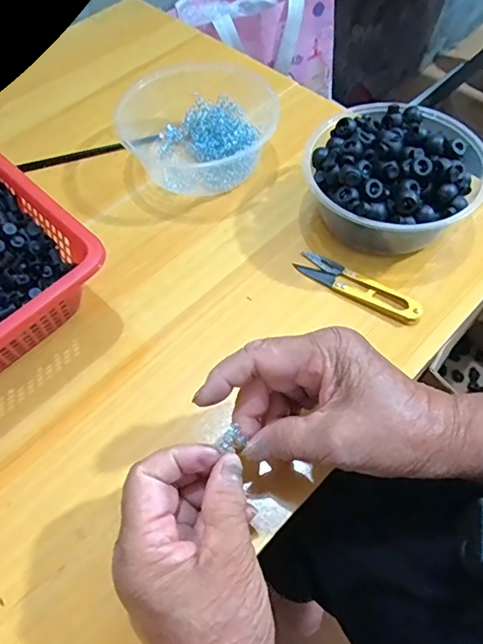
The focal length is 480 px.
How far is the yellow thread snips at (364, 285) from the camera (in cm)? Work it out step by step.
Edges: (293, 263), (416, 322)
Physical size ~ 10.9 cm
Apparent size = sqrt((416 - 293)**2 + (322 - 263)**2) = 136 px
Depth = focal length * physical size / apparent size = 480 * 10.9 / 136 = 38.5 cm
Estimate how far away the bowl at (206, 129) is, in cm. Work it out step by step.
Edges: (114, 121), (279, 121)
Physical size ~ 15.7 cm
Apparent size = 279 - 114 = 165 px
Depth = focal length * physical size / apparent size = 480 * 15.7 / 165 = 45.7 cm
